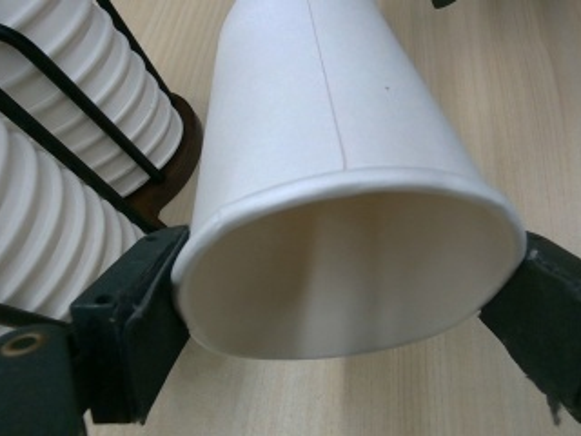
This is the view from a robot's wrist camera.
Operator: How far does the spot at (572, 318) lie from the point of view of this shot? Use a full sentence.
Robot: Measured from the camera, the spot at (572, 318) is 6.4 centimetres away.
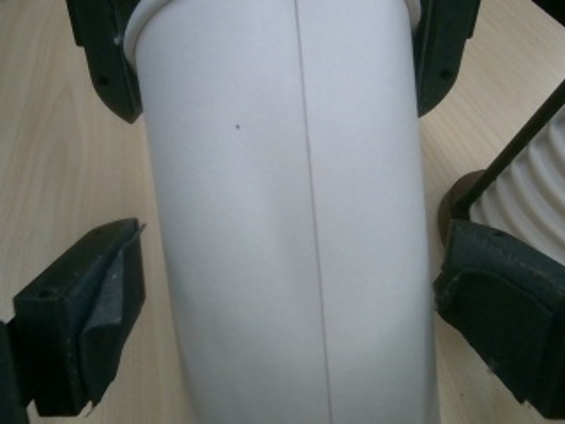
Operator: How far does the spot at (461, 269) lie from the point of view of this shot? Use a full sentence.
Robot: Measured from the camera, the spot at (461, 269) is 9.6 centimetres away.
